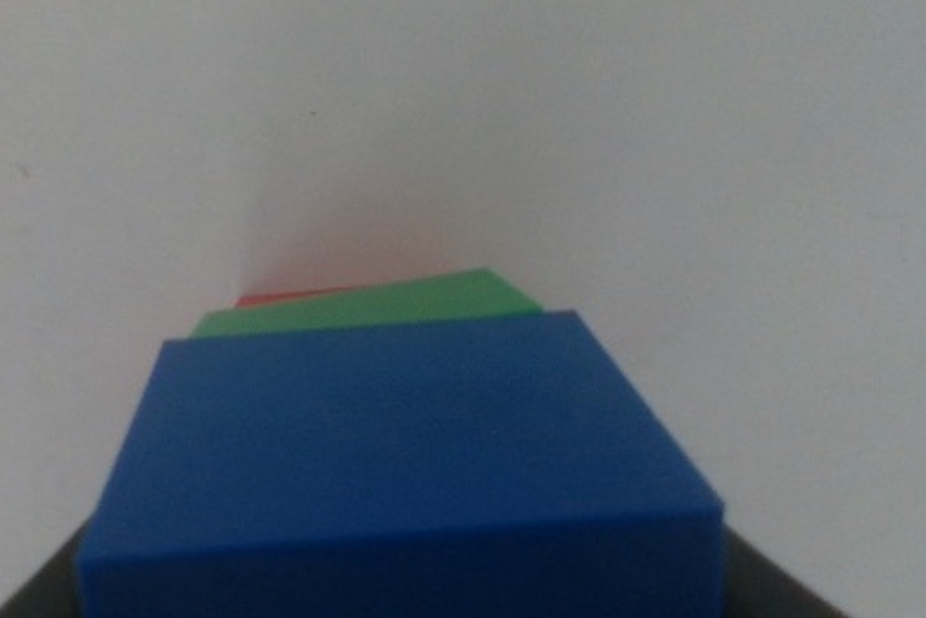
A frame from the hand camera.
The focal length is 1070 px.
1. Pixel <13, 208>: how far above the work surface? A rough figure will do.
Its height is 0 millimetres.
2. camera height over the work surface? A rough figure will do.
It's 236 millimetres up.
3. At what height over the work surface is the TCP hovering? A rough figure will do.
The drop is 121 millimetres.
